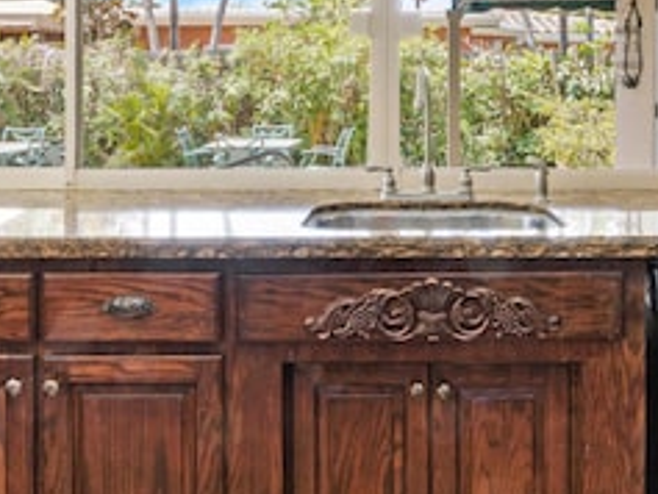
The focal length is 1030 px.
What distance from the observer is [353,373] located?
2064 millimetres

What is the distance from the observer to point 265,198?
2.60 meters

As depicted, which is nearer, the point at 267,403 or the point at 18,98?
the point at 267,403

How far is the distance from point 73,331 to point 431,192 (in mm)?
955

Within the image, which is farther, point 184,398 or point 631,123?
point 631,123

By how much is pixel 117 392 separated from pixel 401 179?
96 centimetres

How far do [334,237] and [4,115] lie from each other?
1.23 metres

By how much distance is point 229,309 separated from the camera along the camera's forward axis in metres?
2.05

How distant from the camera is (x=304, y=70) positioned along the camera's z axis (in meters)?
2.74

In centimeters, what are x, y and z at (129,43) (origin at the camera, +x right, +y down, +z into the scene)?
(-53, -54, 273)

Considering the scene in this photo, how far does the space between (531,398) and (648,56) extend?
1141 millimetres

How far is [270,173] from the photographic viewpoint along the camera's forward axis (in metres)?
2.69

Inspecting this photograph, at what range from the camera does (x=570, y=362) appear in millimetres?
2030

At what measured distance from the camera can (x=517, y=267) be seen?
2.00 meters

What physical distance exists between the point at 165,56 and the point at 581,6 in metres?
1.14

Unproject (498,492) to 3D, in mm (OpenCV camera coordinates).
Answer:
(335, 476, 2075)

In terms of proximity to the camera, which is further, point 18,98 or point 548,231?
point 18,98

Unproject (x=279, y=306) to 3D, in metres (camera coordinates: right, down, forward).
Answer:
(-0.09, 0.11, 2.03)

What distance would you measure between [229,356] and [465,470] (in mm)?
511

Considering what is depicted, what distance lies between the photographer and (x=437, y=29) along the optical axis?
269 cm

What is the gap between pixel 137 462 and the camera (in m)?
2.10
